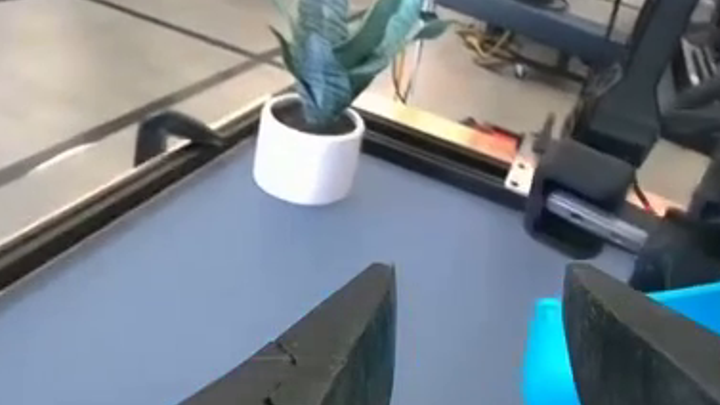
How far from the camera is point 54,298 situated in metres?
0.437

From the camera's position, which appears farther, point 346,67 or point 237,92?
point 237,92

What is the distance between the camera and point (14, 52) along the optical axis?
2.659m

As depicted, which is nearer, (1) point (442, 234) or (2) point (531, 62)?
(1) point (442, 234)

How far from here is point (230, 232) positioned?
53.5cm

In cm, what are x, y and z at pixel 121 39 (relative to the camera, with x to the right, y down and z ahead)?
(-110.9, -76.8, 300.0)

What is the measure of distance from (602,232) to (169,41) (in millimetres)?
3098

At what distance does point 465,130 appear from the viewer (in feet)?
2.554

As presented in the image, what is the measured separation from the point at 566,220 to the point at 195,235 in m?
0.324

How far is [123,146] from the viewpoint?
222.2 cm

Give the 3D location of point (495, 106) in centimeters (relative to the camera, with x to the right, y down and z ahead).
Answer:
(70.7, -50.0, 314.2)

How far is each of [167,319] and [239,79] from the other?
2589mm

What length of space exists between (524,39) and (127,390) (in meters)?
0.816

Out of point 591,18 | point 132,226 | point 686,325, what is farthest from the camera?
point 591,18

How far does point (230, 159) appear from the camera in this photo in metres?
0.634

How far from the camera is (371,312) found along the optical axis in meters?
0.084

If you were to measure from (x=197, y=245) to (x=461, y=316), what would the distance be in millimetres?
219

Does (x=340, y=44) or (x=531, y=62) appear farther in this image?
(x=531, y=62)

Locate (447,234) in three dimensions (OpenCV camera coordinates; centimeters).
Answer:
(8.6, 3.0, 59.6)

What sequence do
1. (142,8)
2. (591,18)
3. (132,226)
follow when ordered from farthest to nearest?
(142,8), (591,18), (132,226)

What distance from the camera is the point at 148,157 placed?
613 mm

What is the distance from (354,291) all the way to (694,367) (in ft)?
0.155

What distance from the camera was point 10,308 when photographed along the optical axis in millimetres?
424
